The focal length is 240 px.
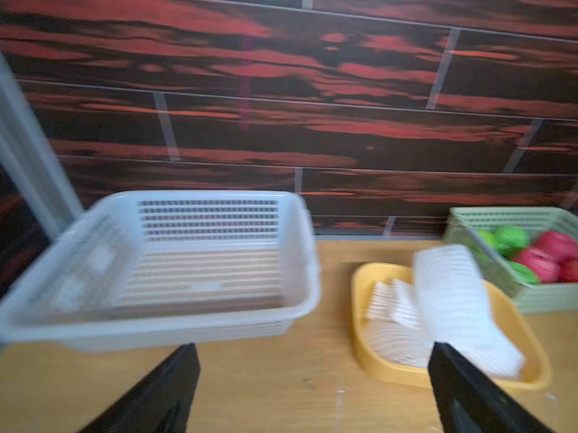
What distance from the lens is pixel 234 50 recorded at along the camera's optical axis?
35.1 cm

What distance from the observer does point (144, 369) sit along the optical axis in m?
0.331

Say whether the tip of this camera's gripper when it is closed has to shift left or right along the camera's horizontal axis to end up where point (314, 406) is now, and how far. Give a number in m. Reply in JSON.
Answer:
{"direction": "right", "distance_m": 0.024}

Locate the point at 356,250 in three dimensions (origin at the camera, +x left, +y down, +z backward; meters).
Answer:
(-0.148, 0.068, -0.512)

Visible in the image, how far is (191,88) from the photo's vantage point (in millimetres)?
378

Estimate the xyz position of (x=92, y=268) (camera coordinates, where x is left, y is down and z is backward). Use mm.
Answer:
(298, 75, -399)

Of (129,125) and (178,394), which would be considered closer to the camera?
(178,394)

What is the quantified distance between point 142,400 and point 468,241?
53.8 centimetres

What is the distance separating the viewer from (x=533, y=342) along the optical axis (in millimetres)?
290

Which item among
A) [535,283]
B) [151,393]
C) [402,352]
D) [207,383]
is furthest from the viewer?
[535,283]

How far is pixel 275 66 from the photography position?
362 millimetres

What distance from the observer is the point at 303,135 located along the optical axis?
0.424m

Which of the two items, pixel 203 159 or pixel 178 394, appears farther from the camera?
pixel 203 159

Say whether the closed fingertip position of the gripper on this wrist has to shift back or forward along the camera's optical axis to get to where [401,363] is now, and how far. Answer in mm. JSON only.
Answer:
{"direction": "forward", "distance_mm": 190}

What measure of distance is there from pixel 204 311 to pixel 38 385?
194 millimetres

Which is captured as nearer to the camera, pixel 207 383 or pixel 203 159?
pixel 207 383

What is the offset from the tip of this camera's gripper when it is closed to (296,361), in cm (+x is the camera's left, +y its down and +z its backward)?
(-0.3, 13.8, -24.5)

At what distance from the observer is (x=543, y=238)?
0.448 metres

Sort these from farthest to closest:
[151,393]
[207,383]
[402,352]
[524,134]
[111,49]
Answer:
[524,134] > [111,49] > [207,383] > [402,352] > [151,393]

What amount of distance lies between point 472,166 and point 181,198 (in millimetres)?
575

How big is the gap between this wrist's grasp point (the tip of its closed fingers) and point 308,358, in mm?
284

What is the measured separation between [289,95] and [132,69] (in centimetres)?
22.2

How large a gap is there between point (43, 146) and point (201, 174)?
0.786 feet

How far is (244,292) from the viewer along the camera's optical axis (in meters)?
0.420

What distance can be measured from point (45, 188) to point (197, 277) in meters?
0.307

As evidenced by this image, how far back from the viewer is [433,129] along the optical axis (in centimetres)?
42.4

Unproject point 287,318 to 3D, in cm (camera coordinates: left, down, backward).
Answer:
(0.1, 11.1, -28.3)
